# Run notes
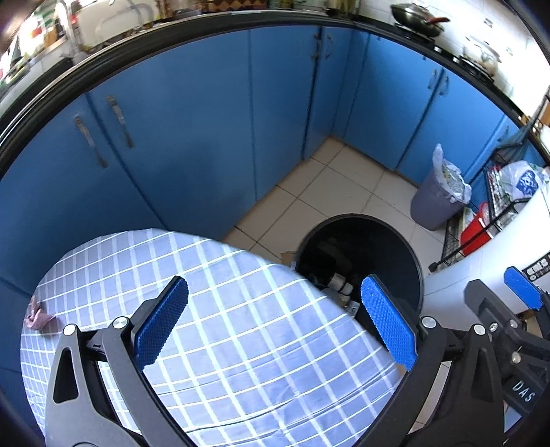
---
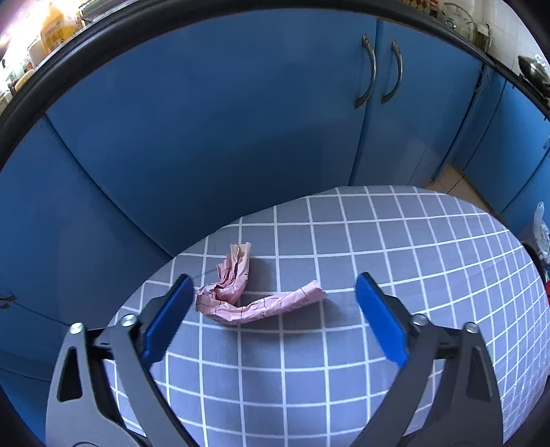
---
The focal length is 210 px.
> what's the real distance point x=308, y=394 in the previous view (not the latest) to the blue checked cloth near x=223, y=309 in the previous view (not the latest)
4.4 inches
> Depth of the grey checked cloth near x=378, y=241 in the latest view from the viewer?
5.7 inches
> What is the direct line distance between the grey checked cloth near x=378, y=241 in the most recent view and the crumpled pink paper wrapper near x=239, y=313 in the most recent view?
4.3 inches
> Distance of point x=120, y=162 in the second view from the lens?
6.1 inches
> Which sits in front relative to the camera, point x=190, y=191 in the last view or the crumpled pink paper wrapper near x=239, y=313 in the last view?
the crumpled pink paper wrapper near x=239, y=313 in the last view
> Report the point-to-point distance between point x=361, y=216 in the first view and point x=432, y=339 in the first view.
11.2 inches
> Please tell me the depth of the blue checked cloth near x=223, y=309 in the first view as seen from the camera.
7.1 inches
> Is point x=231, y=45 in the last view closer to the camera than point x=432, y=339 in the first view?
no
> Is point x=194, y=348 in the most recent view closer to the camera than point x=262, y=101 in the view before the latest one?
yes
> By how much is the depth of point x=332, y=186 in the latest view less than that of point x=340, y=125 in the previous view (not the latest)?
29.5 inches
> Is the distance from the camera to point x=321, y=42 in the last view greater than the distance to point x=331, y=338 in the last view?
yes
